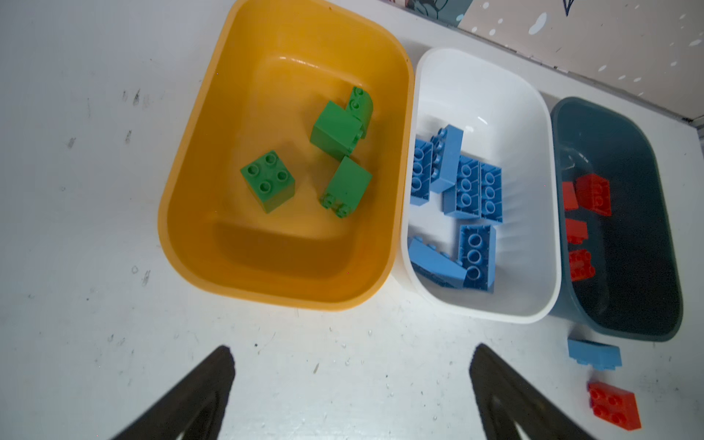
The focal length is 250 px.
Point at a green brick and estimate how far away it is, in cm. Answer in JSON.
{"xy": [270, 179], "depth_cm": 20.2}
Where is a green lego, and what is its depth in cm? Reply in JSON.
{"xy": [345, 188], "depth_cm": 22.5}
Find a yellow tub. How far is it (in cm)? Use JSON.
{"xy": [294, 54], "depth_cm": 26.4}
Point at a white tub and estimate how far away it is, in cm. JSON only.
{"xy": [473, 95], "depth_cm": 29.8}
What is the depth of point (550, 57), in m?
0.42
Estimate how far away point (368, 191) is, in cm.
25.8
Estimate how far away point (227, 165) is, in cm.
23.0
